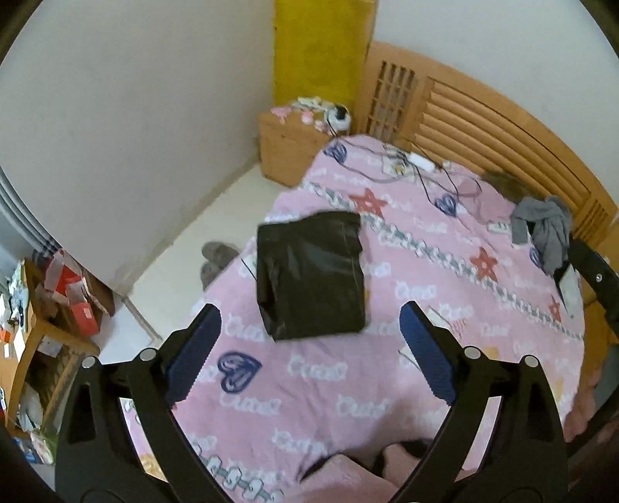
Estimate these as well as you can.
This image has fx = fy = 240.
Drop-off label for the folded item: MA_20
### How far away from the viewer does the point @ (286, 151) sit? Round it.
49 inches.

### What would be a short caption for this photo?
Gripper above a bed in a bedroom

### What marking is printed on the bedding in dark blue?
The bedding has dark blue heart shapes printed on it.

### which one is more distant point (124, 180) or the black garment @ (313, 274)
Point (124, 180).

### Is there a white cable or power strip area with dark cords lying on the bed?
Yes, dark cords and a white power strip lie near the head of the bed.

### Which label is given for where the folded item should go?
The folded item should go to MA_20.

